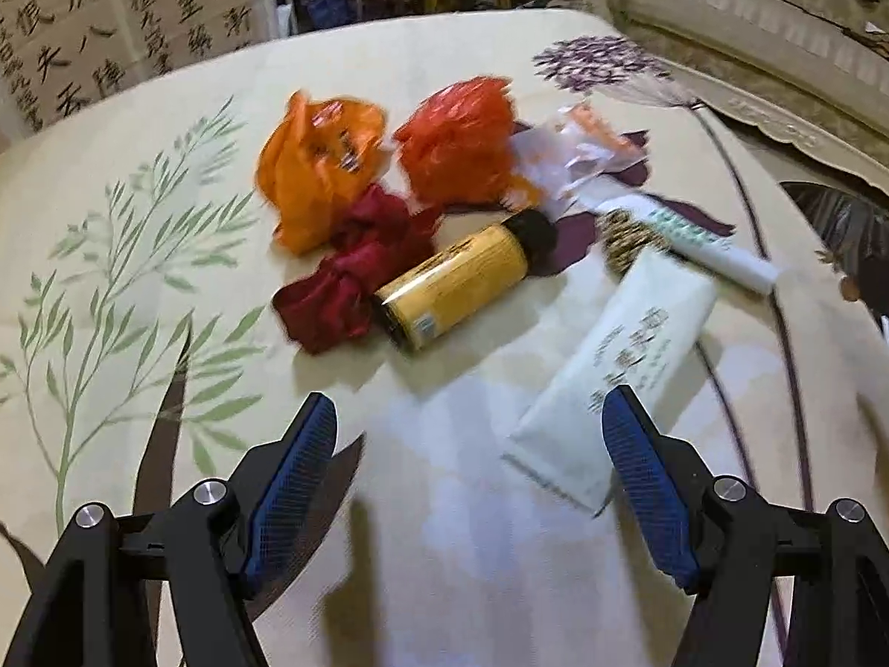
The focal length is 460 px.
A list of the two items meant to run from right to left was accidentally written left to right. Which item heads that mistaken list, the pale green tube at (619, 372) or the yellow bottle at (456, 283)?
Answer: the yellow bottle
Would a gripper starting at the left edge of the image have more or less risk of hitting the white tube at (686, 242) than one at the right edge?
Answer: less
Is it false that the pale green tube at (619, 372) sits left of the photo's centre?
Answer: yes
